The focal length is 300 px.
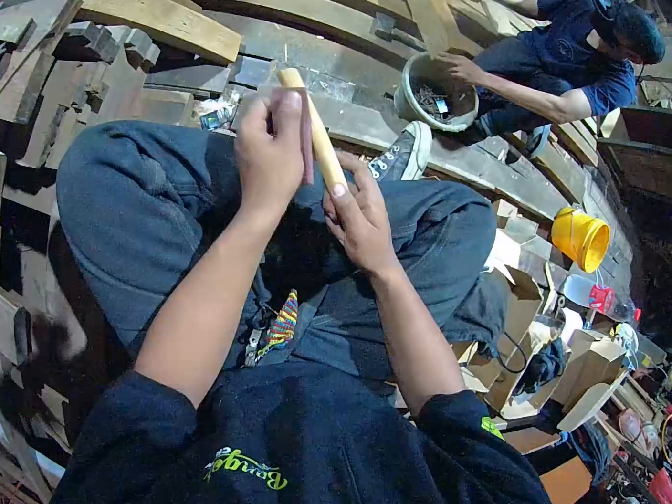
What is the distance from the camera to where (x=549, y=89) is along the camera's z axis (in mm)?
757

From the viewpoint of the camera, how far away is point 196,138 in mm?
298

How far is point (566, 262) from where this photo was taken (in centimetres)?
118.9

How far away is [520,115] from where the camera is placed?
3.026ft

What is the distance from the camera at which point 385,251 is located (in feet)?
1.047

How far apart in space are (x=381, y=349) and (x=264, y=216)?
0.836 feet

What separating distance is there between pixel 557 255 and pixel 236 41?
1588 millimetres

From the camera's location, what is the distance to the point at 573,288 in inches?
29.88

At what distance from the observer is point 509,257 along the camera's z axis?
0.643m

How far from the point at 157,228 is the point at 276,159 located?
0.137 metres

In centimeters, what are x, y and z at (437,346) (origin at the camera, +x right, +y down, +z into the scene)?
(13.2, 11.8, 34.7)

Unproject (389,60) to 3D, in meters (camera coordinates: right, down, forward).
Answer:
(0.216, -0.709, 0.910)

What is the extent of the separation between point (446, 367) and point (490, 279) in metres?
0.272

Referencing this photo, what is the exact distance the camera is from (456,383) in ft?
1.148

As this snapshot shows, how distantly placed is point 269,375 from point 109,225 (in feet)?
0.831

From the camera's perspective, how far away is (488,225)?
0.367 meters

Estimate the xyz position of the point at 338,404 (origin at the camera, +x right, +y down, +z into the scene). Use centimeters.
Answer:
(0.6, 17.2, 30.2)

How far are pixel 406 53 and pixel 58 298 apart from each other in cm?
127.7
